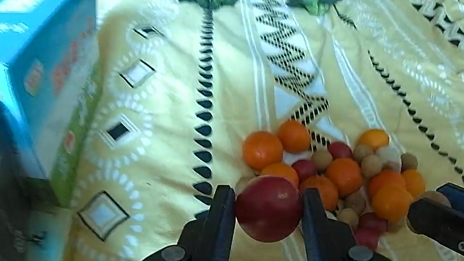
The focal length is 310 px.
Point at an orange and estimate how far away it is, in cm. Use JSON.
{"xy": [262, 148], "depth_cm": 30.9}
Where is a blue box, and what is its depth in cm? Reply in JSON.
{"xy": [26, 51], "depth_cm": 14.0}
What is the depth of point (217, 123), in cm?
33.7
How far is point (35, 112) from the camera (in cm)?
16.1
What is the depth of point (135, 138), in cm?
28.7
